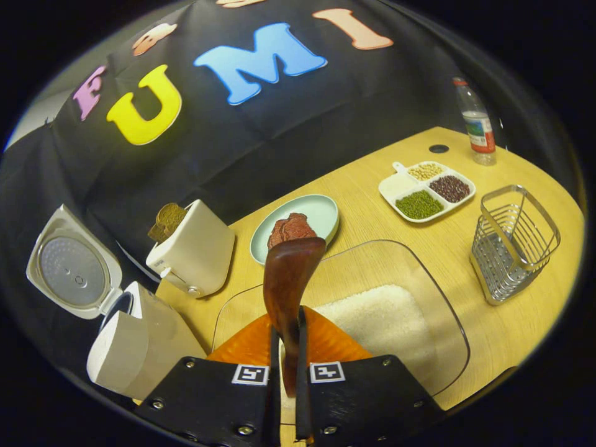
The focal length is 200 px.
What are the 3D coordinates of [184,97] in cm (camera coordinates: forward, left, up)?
(45.7, 36.8, 48.5)

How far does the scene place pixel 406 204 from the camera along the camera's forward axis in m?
0.329

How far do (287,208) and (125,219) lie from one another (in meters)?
0.804

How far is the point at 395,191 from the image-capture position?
0.374 metres

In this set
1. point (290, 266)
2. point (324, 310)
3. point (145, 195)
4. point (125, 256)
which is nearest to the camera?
point (290, 266)

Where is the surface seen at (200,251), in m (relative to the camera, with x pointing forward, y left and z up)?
(0.367, 0.197, -0.065)

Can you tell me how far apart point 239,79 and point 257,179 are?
0.404 metres

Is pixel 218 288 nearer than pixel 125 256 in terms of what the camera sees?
Yes

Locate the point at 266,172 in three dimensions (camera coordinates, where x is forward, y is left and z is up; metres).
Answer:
(0.638, 0.103, 0.194)

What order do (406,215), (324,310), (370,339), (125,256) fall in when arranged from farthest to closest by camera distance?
1. (125,256)
2. (406,215)
3. (324,310)
4. (370,339)

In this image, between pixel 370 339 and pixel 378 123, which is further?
pixel 378 123

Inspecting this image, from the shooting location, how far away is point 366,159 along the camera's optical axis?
0.569m

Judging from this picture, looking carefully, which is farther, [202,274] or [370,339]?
[202,274]

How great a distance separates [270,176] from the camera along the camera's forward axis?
0.646 meters

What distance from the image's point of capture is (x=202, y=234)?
1.297 ft

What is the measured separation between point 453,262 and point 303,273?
0.246 m

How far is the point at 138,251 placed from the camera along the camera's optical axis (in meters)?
0.784

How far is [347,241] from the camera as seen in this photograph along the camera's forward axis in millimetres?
348

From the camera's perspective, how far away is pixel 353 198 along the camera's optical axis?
444 millimetres

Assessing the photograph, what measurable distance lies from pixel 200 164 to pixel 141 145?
28.1 centimetres

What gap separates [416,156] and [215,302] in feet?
2.169

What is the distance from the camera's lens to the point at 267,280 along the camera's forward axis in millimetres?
92

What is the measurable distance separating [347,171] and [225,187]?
0.423 metres
